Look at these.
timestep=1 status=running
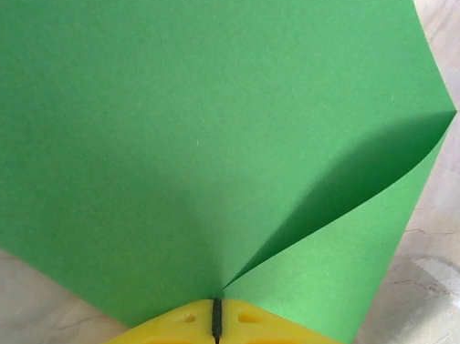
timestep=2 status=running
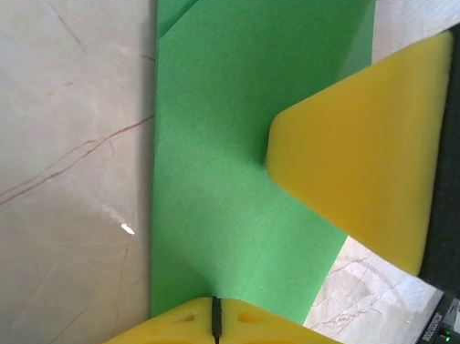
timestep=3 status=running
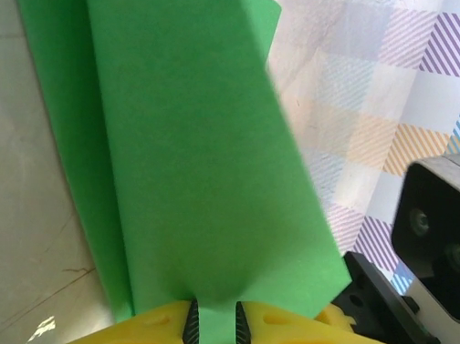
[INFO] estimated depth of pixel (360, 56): 232 mm
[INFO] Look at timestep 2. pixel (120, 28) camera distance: 62 mm
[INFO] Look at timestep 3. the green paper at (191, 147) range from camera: 74 mm
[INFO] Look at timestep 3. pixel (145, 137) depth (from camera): 71 mm
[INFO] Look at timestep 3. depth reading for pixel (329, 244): 95 mm
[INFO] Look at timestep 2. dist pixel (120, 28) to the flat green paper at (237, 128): 34 mm
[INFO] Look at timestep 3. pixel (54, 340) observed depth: 80 mm
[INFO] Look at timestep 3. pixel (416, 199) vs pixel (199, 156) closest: Pixel (199, 156)
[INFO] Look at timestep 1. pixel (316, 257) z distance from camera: 108 mm
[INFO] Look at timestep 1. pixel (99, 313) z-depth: 74 mm
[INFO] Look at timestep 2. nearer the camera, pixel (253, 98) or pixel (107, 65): Pixel (107, 65)
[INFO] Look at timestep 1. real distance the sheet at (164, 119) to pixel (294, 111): 31 mm
